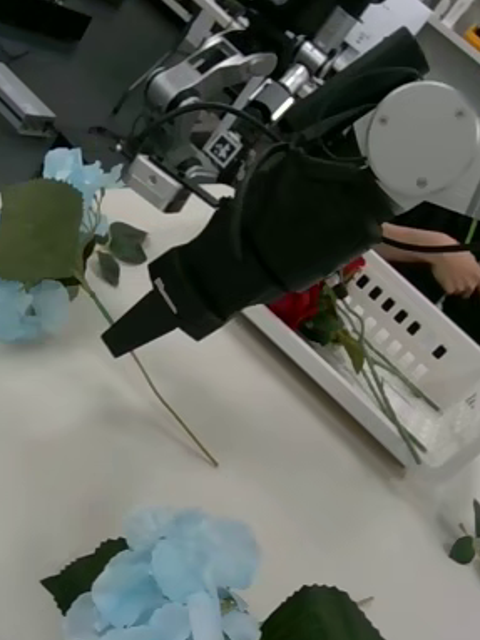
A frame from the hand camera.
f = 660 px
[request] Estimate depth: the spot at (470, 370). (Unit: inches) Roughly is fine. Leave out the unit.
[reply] 37
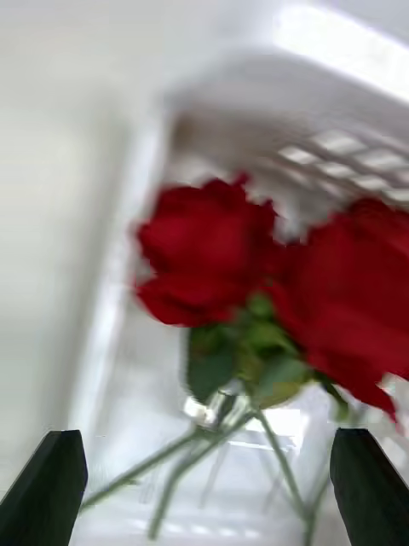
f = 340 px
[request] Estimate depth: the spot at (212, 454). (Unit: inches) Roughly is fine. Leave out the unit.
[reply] 11
